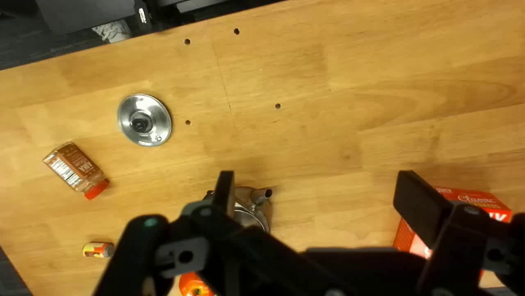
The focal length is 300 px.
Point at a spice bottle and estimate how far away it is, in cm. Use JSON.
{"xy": [68, 161], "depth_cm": 53.0}
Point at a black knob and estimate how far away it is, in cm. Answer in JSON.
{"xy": [139, 123], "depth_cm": 50.3}
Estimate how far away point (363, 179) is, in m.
0.537
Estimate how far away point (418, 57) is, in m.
0.452
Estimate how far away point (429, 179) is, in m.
0.527
